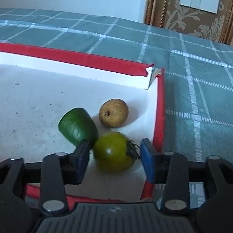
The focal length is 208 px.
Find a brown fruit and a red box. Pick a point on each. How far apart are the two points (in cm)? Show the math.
Brown fruit: at (113, 113), depth ≈ 19.8 cm
Red box: at (61, 56), depth ≈ 27.6 cm
Offset in the image plane ≈ 10.1 cm
Depth offset = 27.6 − 19.8 = 7.8 cm
Straight-line distance = √(offset in the image plane² + depth offset²) = √(10.1² + 7.8²) = 12.8 cm
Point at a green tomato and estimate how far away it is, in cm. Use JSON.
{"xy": [113, 153], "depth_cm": 13.6}
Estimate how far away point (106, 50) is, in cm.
38.0
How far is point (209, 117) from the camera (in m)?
0.25
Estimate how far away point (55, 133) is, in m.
0.20
